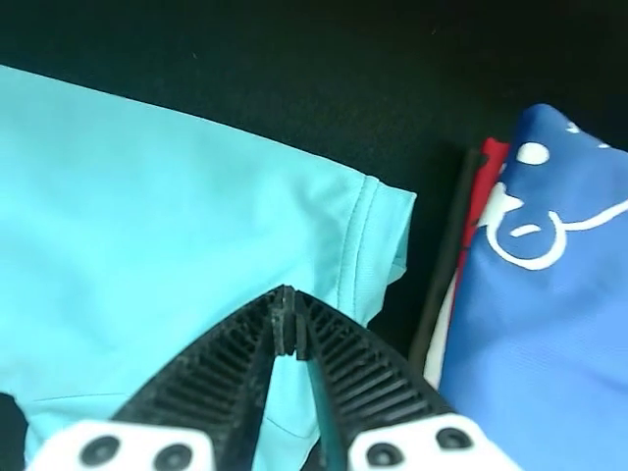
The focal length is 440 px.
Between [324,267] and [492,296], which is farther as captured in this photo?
[324,267]

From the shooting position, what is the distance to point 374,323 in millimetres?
243

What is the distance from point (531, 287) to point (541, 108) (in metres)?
0.081

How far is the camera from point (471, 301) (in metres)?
0.177

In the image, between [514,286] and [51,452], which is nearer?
[51,452]

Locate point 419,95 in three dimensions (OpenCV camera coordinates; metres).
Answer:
(0.060, -0.072, 0.242)

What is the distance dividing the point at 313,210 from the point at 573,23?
18.1cm

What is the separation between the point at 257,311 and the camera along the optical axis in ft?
0.394

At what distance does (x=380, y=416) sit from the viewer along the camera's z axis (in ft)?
0.276

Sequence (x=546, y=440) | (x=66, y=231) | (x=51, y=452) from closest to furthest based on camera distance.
(x=51, y=452) < (x=546, y=440) < (x=66, y=231)

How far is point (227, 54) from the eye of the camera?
0.230m

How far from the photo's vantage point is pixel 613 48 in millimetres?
252

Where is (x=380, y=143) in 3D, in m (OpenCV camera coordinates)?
(0.038, -0.046, 0.240)

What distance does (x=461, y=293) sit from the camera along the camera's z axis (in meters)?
0.182

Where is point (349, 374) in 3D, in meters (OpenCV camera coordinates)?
(0.009, 0.031, 0.096)

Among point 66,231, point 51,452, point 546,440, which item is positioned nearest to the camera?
point 51,452

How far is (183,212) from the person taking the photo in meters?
0.226

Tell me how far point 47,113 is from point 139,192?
0.191 feet

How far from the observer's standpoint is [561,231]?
184mm

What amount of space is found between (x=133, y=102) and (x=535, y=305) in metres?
0.205

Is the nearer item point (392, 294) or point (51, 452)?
point (51, 452)

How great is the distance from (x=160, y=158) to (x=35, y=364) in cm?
11.5

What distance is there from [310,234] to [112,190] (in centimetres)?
10.1
